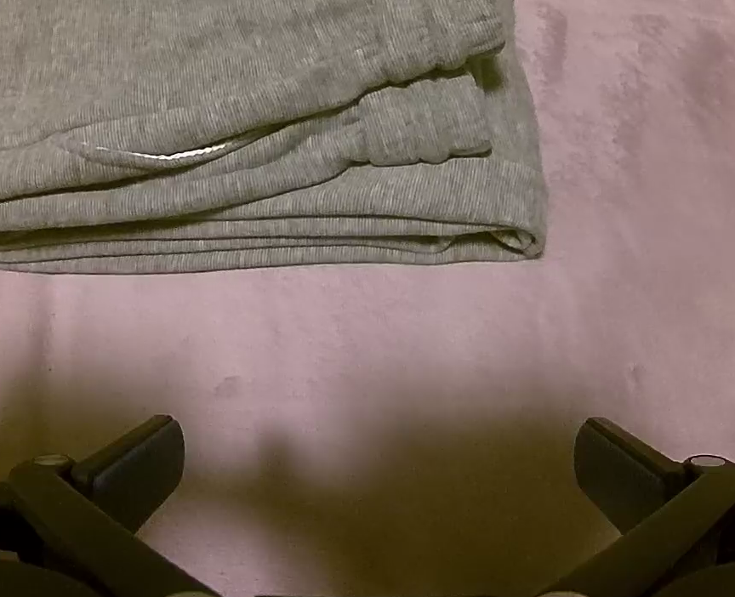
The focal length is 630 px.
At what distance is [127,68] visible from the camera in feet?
0.864

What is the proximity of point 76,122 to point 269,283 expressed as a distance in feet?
0.369

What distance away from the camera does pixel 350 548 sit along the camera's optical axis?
230mm

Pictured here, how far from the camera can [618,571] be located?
0.210ft

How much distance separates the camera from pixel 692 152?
11.79 inches

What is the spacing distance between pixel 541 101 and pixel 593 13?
0.291 ft

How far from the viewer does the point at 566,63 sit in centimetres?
31.8

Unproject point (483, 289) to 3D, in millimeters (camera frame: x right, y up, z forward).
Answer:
(50, 4, 273)

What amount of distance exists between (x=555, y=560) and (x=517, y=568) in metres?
0.016

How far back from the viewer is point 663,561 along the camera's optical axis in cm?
6.5

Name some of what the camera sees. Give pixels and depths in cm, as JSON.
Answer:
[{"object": "sweatpants", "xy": [190, 65], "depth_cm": 25.7}, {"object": "blanket", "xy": [709, 124], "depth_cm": 30.8}]

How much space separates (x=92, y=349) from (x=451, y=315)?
0.519 ft

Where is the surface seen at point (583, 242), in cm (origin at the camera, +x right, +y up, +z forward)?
(9.8, 2.5, 27.8)

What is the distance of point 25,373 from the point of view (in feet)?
0.839

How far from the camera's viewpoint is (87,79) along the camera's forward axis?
0.264 meters
